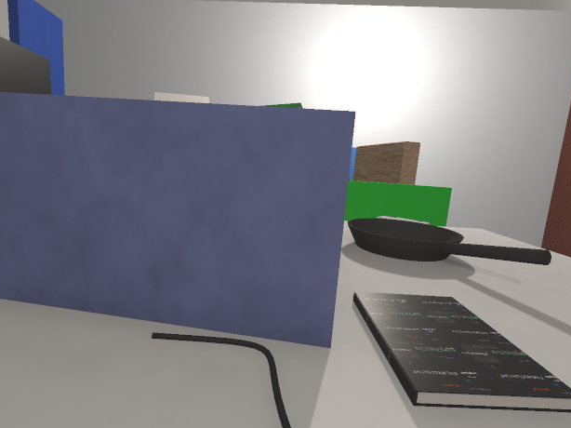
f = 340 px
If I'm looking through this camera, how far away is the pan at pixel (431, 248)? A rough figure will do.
0.64 m
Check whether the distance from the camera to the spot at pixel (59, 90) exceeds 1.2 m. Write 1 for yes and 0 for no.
1
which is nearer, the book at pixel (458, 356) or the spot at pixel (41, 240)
The book at pixel (458, 356)
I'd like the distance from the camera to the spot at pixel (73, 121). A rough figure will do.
0.33 m
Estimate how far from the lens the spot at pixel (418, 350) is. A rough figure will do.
0.31 m
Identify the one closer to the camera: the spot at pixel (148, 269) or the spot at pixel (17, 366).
The spot at pixel (17, 366)
